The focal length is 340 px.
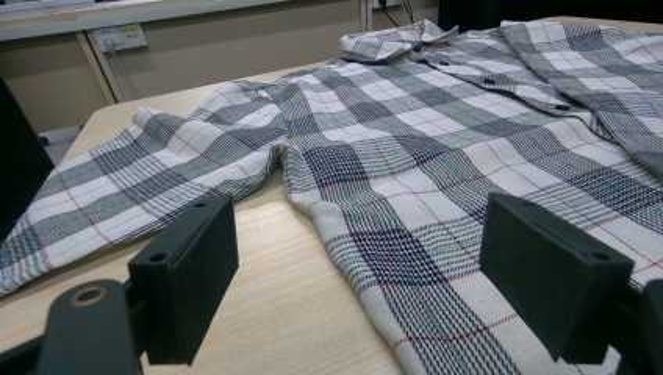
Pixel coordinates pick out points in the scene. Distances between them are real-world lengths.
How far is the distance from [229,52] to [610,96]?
150.2 centimetres

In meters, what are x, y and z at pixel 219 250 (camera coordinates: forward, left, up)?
(0.089, 0.029, -0.017)

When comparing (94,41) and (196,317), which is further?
(94,41)

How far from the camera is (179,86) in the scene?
150.6cm

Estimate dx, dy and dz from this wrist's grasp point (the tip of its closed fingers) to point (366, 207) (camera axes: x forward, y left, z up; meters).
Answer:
(0.088, -0.012, -0.004)

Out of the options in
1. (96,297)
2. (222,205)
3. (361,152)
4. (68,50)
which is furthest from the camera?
(68,50)

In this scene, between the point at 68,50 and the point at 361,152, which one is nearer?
the point at 361,152

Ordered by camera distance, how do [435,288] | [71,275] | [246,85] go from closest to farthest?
[435,288] → [71,275] → [246,85]

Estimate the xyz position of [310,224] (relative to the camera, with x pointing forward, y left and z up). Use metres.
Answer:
(0.202, 0.012, -0.021)

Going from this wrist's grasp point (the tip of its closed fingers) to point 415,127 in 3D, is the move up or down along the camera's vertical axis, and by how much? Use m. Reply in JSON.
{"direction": "up", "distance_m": 0.060}

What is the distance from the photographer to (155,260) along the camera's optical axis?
6.9 centimetres

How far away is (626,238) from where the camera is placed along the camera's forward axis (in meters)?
0.166

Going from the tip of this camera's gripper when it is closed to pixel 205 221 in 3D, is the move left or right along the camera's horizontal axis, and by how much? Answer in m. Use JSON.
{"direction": "left", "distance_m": 0.041}

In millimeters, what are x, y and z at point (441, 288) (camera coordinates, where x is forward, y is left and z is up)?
(152, -50, -45)

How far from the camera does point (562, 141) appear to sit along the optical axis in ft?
0.795

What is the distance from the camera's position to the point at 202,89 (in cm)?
45.9

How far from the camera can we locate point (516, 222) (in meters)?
0.082

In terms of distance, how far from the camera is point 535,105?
0.972 feet

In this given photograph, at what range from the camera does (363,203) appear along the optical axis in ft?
0.670

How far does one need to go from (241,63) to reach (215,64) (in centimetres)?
11.7

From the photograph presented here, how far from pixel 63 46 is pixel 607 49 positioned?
1.670 meters

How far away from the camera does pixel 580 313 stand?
6.4cm

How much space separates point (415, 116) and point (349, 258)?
18.7 centimetres

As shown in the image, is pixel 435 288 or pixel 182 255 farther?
pixel 435 288

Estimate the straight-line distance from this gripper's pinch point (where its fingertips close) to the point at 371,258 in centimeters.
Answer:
6.0

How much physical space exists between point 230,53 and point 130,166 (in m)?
1.386

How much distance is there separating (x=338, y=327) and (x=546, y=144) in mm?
200
